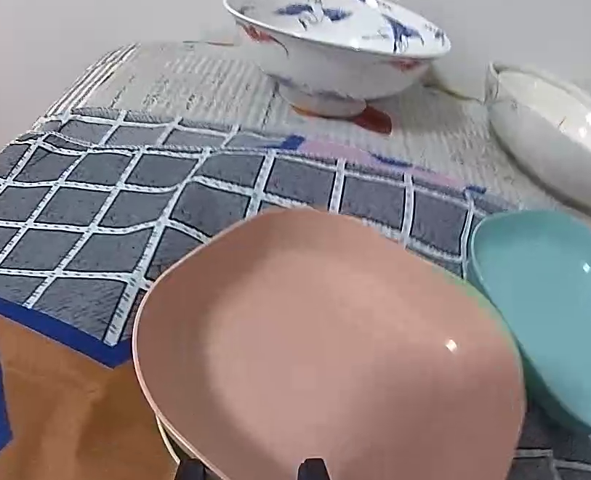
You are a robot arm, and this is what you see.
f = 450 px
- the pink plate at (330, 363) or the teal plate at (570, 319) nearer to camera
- The closer one is the pink plate.
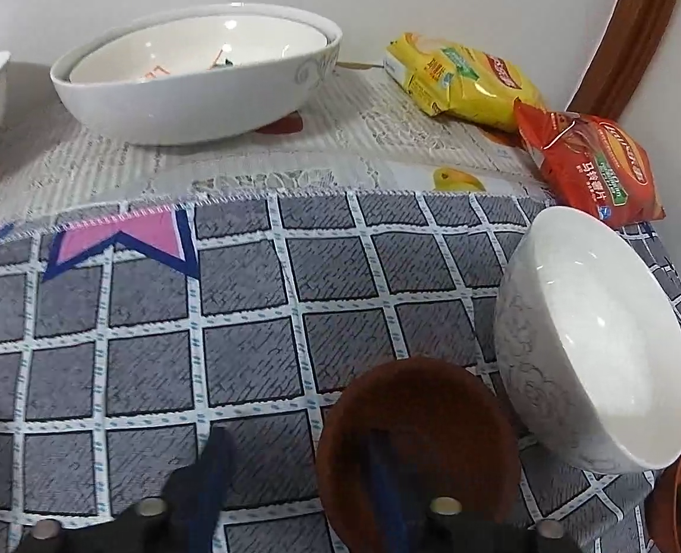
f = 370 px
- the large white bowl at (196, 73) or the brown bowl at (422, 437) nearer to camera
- The closer one is the brown bowl.
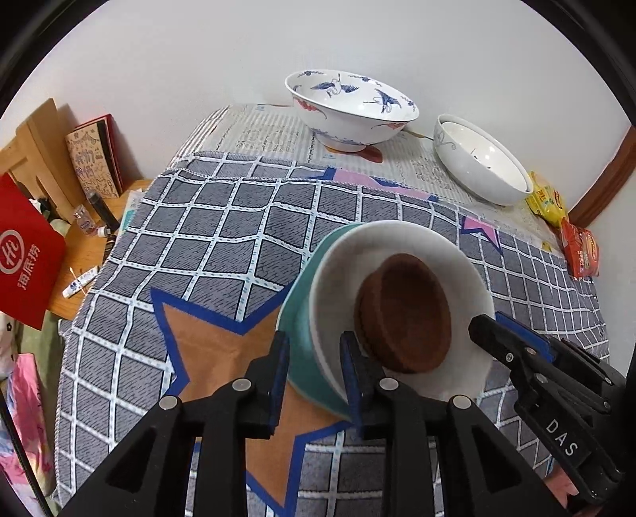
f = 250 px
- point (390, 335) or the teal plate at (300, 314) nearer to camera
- The closer one is point (390, 335).
